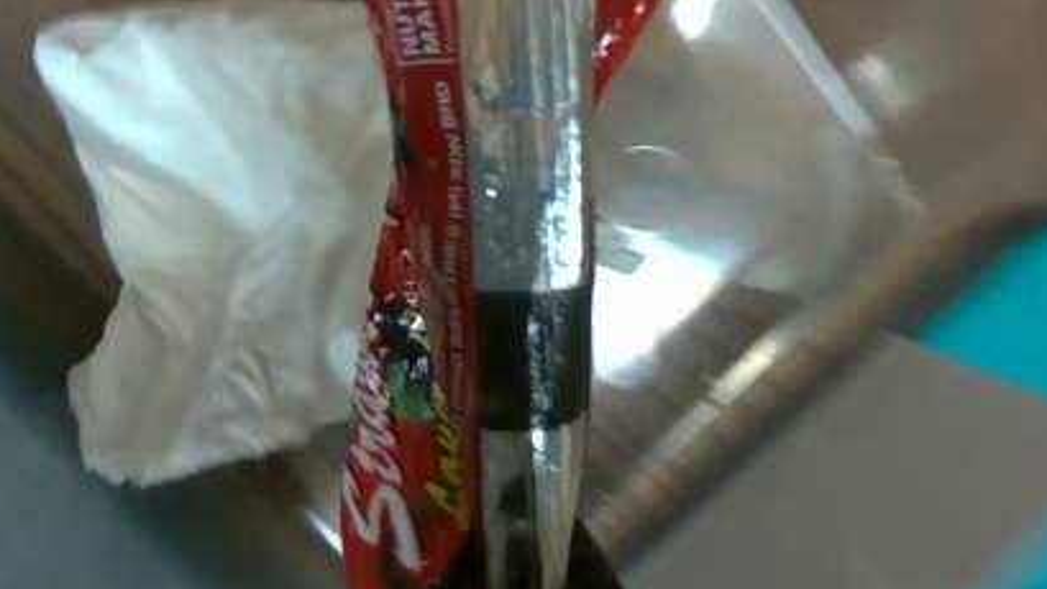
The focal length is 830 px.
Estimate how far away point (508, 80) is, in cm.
6.1
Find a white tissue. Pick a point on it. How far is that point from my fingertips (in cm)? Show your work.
Where the fingertips would meet: pixel (524, 550), depth ≈ 9.5 cm
White tissue: pixel (218, 98), depth ≈ 15.0 cm
Forward = object depth − fingertip depth = 15.0 − 9.5 = 5.5 cm
Right of the fingertips ≈ -5.6 cm
Down from the fingertips ≈ -6.2 cm
Total distance = √(forward² + right² + down²) = √(5.5² + (-5.6)² + (-6.2)²) = 10.0 cm
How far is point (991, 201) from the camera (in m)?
0.21
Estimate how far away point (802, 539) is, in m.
0.17
